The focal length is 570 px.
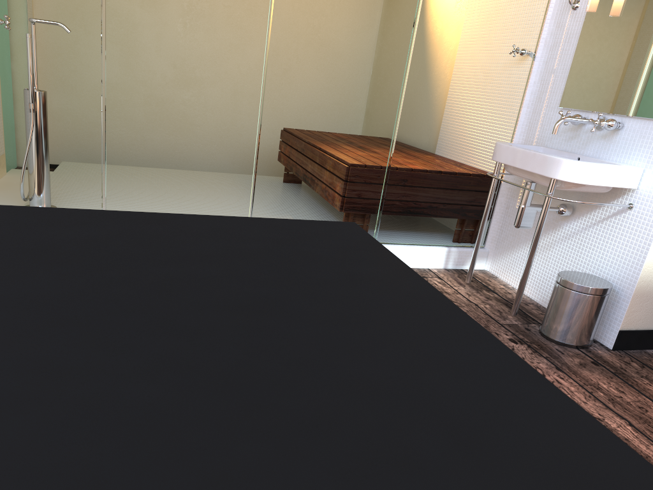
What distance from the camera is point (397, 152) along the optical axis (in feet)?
9.51

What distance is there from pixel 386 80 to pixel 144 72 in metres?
1.13

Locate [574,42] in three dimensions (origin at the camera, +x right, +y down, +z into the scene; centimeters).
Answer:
(118, -108, 270)

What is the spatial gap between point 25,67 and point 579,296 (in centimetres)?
245

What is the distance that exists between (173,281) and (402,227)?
2.70 metres

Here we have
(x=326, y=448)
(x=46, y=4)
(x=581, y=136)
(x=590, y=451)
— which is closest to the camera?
(x=326, y=448)

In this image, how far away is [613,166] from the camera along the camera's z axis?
7.28ft

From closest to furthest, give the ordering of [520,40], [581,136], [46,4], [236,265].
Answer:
[236,265] → [46,4] → [581,136] → [520,40]

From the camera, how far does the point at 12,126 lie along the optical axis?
7.82 feet

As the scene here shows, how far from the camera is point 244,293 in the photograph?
44 cm

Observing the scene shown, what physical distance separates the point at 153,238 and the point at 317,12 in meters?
2.32

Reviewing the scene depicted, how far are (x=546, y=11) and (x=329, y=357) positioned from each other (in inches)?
120

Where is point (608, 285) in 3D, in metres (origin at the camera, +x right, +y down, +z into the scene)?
(1.16, 0.07, 2.32)

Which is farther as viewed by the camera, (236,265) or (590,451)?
(236,265)

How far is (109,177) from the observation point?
8.41 feet

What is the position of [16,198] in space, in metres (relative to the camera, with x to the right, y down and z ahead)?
(-1.37, -0.30, 2.49)

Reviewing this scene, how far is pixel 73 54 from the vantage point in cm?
235

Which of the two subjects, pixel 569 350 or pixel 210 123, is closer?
pixel 569 350

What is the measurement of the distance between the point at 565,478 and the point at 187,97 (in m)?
2.53

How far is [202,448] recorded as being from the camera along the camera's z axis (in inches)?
10.1

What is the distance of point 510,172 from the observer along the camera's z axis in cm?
266

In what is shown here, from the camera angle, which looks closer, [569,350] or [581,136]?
[569,350]

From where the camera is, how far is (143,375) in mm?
307
